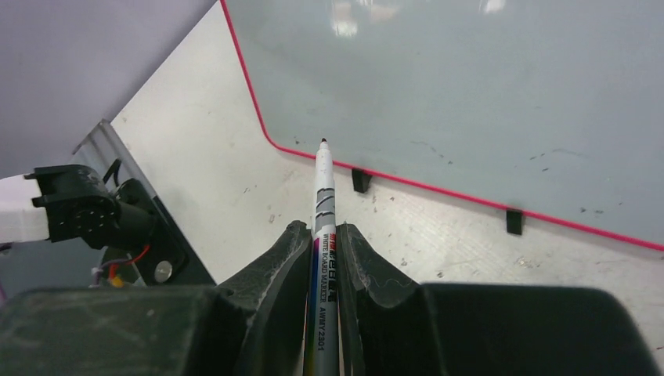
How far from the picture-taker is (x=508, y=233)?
1.054 feet

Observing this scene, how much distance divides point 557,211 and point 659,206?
63mm

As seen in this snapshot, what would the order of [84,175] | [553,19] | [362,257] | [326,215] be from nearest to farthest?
1. [362,257]
2. [326,215]
3. [553,19]
4. [84,175]

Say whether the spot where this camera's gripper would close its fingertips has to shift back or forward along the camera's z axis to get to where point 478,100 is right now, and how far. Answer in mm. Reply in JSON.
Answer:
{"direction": "forward", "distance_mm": 120}

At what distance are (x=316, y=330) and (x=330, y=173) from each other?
74mm

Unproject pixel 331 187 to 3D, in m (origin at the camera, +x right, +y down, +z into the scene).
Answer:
(0.001, 0.000, 0.150)

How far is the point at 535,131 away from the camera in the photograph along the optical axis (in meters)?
0.27

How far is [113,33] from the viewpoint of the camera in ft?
1.90

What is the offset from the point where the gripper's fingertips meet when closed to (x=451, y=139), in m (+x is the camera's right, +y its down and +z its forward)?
(0.110, -0.060, 0.149)

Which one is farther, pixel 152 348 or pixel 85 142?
pixel 85 142

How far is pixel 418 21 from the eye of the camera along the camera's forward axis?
0.25 metres

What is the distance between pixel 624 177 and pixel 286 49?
29.7 centimetres

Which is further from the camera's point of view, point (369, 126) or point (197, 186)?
point (197, 186)

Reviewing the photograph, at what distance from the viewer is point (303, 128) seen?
38.8 cm

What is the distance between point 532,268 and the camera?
12.00 inches

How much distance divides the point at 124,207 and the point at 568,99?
0.49 meters

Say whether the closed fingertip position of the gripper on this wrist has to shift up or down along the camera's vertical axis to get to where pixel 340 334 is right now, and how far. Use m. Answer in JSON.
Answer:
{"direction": "down", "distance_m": 0.028}

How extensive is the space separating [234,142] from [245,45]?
0.17 meters

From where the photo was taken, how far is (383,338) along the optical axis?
49mm

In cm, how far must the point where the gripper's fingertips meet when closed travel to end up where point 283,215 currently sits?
28.1

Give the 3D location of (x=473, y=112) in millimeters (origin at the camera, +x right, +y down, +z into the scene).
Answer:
(118, -61, 277)

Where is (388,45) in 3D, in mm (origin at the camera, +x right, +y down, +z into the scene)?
(47, -113, 269)

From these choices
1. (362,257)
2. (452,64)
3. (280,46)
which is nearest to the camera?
(362,257)

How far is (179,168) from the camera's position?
52.8 centimetres

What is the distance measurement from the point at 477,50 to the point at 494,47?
0.01 metres

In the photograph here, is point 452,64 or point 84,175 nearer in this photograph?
point 452,64

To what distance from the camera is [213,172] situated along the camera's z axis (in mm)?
497
